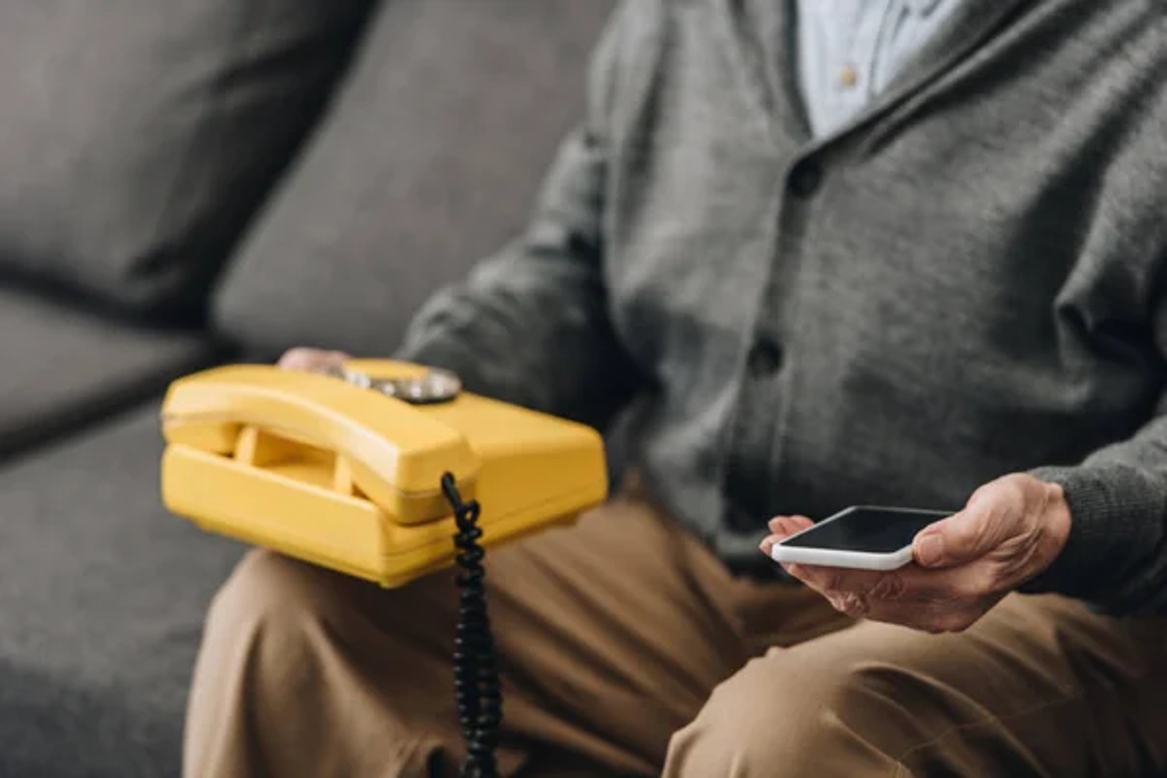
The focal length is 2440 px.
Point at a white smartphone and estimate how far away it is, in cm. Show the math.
Location: (858, 539)
Endpoints: (771, 555), (952, 514)
Span in the image = sqrt((952 - 771)**2 + (555 - 514)**2) = 186 px
Actual span ~ 10.5 cm
Depth = focal length * actual span / span in the image = 2440 * 10.5 / 186 = 137.7 cm
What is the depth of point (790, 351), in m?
1.689
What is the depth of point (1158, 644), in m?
1.597
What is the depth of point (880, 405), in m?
1.665
